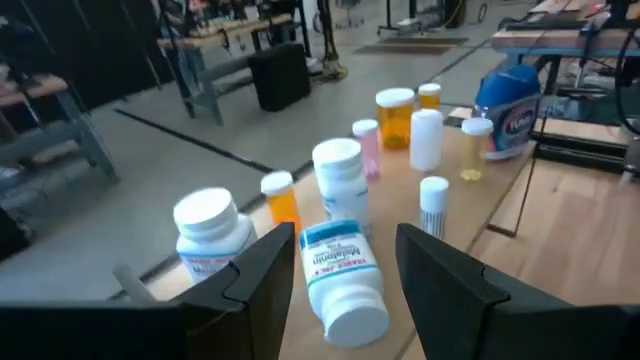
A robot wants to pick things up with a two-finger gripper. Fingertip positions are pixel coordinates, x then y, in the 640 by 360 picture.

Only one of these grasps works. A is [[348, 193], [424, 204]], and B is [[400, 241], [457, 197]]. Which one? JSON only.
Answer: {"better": "B", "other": "finger_hits_object"}

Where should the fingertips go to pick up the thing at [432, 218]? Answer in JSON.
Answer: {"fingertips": [[404, 217], [462, 221]]}

